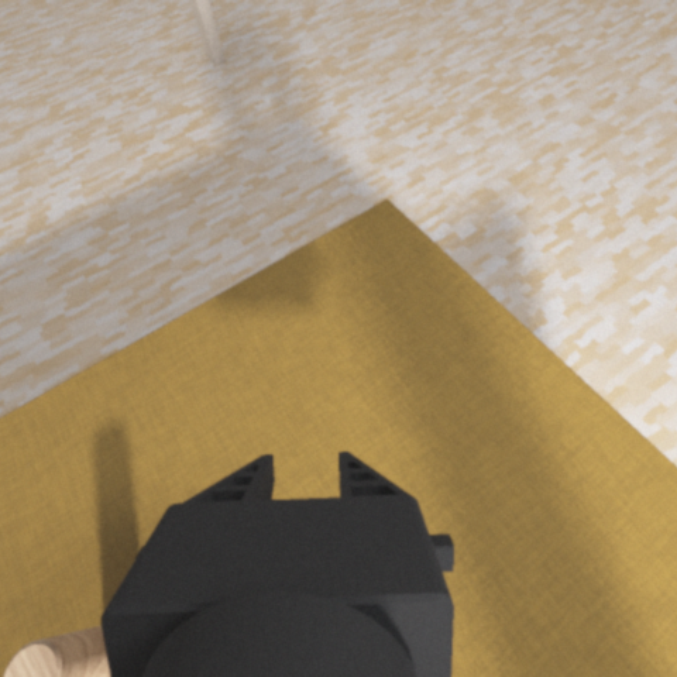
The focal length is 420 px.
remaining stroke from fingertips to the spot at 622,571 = 3 centimetres
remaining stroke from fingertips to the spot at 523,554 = 4 centimetres
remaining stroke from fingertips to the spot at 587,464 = 7 centimetres
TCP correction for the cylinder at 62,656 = left 9 centimetres, then down 6 centimetres
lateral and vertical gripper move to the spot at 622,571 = right 16 centimetres, then down 8 centimetres
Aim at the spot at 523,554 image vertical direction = down
